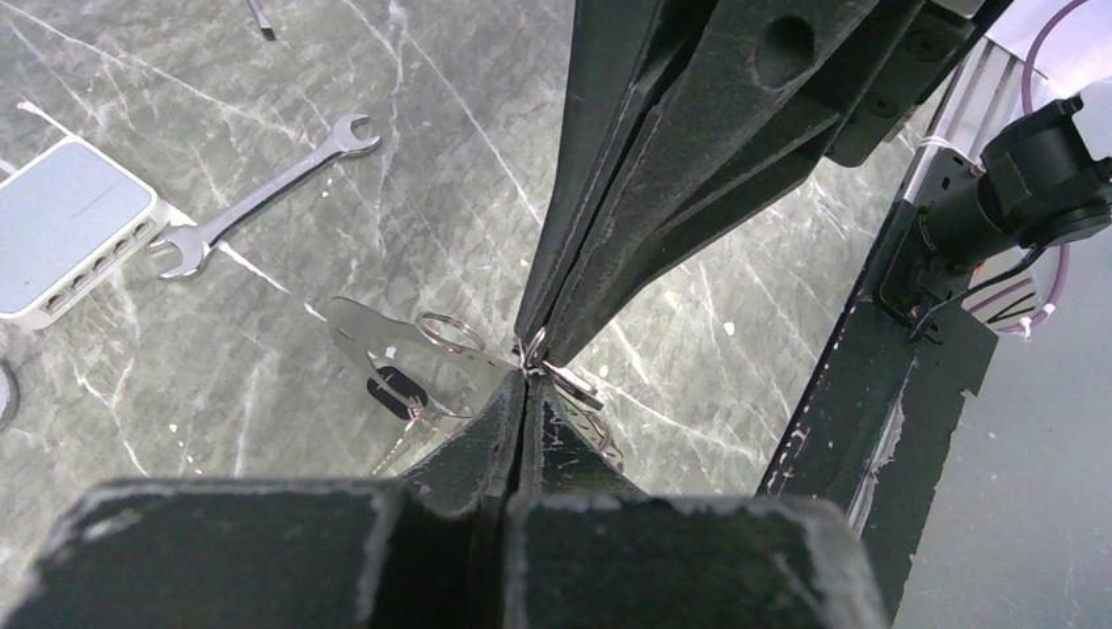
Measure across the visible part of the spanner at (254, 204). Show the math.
Physical size ≈ 13.8 cm
Endpoints: (180, 254), (357, 137)
Size in the image = sqrt((357 - 180)^2 + (254 - 137)^2) = 212 px
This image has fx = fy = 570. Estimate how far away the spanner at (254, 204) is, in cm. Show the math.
Depth = focal length * physical size / size in the image = 570 * 13.8 / 212 = 37.1 cm
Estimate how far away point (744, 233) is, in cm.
45.5
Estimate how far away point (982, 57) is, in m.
0.601
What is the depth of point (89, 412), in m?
0.315
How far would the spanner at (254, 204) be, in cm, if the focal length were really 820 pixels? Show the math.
Depth = focal length * physical size / size in the image = 820 * 13.8 / 212 = 53.4 cm
